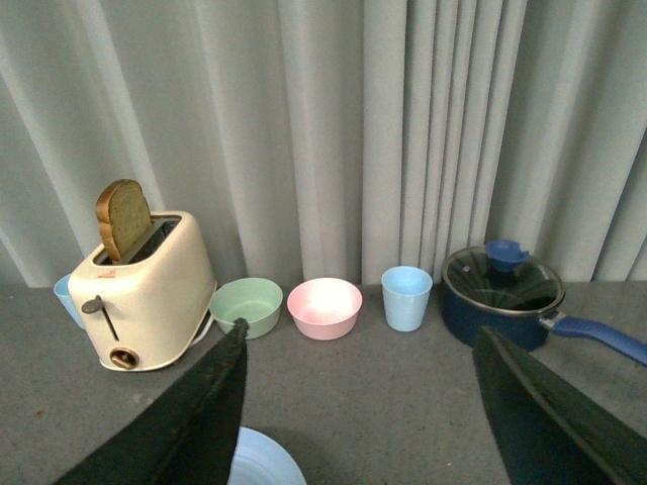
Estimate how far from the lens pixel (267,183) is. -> 25.6 in
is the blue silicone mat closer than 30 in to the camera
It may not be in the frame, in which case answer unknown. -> unknown
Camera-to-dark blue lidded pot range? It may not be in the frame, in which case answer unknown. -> 22.0 in
